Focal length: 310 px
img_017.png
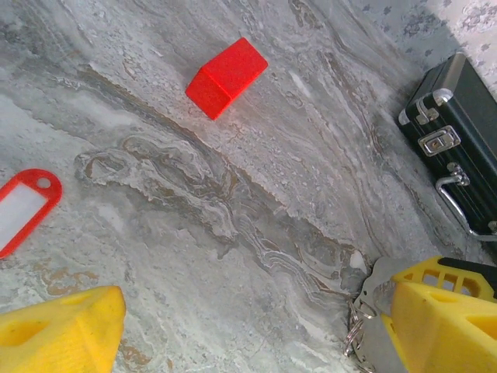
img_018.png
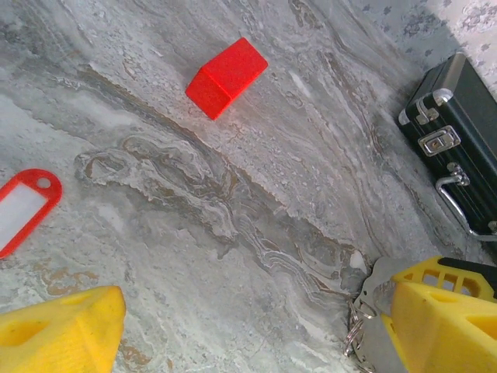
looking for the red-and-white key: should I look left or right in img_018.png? Left.
